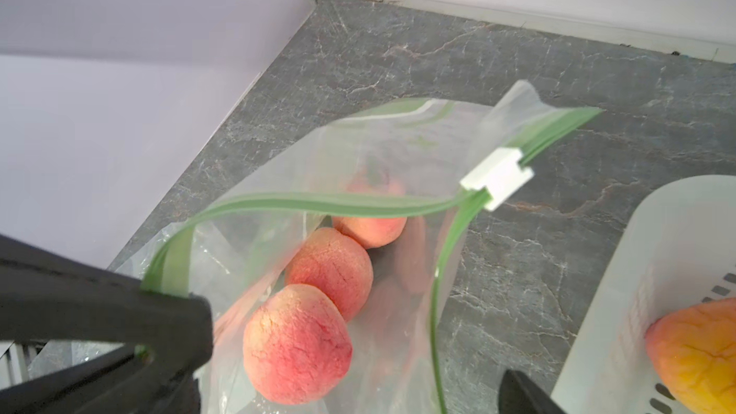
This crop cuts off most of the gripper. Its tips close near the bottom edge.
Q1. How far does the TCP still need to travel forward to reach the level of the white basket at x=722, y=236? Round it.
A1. 0.10 m

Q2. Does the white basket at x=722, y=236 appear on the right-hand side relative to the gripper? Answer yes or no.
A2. yes

